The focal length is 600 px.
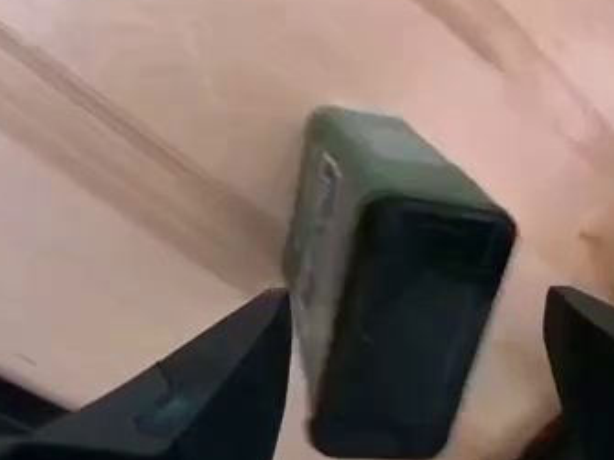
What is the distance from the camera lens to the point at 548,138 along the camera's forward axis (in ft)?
0.67

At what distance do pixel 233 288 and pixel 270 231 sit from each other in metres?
0.03

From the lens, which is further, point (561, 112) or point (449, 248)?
point (561, 112)

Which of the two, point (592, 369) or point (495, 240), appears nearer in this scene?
point (592, 369)

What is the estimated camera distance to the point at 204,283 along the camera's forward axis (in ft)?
0.70

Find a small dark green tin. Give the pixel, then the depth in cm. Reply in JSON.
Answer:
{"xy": [393, 277], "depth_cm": 11.9}

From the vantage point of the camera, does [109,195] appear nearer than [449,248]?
No

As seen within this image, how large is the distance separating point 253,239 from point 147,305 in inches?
1.75

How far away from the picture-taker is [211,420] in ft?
0.22

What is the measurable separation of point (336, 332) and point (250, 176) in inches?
3.45

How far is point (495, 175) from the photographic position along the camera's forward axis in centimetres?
20.8

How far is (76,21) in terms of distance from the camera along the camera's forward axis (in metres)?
0.18

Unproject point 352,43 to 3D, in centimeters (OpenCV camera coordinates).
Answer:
(1.5, -5.9, 18.6)

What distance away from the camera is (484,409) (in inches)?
9.80

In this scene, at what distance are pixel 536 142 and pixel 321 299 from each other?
112 millimetres

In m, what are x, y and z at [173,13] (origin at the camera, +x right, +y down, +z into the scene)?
(-0.039, -0.064, 0.179)

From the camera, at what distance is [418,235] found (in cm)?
11.6

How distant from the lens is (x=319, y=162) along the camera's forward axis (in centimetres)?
17.1
